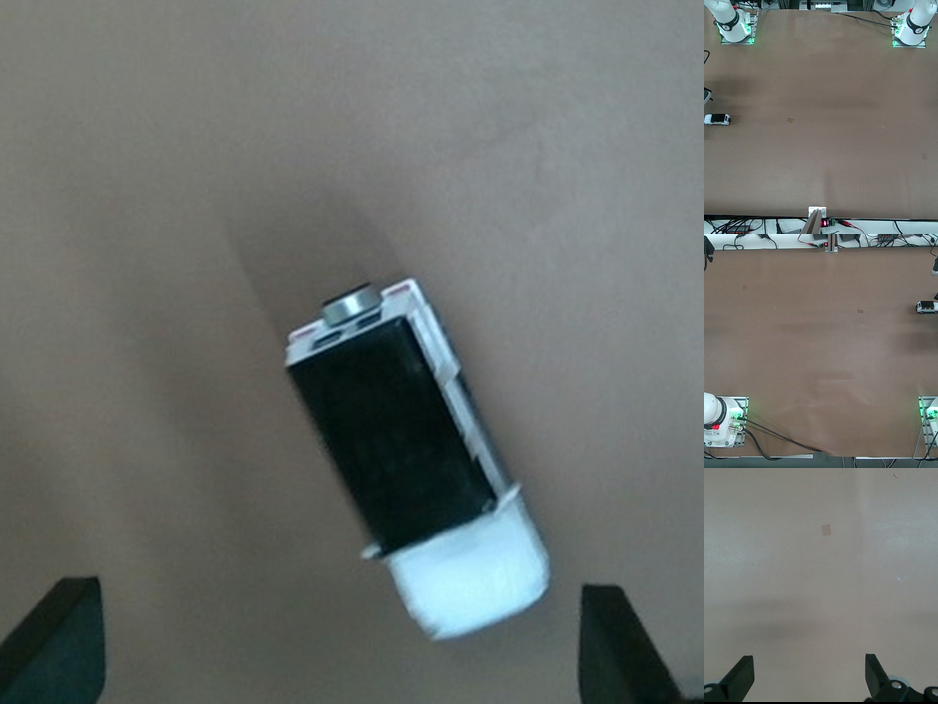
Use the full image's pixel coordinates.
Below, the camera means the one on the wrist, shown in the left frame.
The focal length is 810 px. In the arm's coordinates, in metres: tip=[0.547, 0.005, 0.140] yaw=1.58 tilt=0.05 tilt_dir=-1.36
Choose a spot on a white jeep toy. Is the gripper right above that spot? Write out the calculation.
White jeep toy: pixel (411, 459)
Spot straight below the gripper: (379, 464)
Offset right in the picture: about 0.010 m
Offset up in the picture: about 0.001 m
Picture right, in the arm's axes = (cos(yaw), sin(yaw)) = (cos(1.58), sin(1.58)) = (-0.009, 1.000)
Picture up, in the arm's axes = (-sin(yaw), cos(yaw)) = (-1.000, -0.009)
Move = offset right * picture right + offset up * picture up = 0.010 * (-0.009, 1.000) + 0.001 * (-1.000, -0.009) = (-0.001, 0.010) m
Goal = tip + move = (0.547, 0.005) + (-0.001, 0.010) = (0.546, 0.015) m
Length of the move = sqrt((-0.001)^2 + 0.010^2) = 0.010 m
Lined up (within 0.02 m)? 0.010 < 0.02, so yes
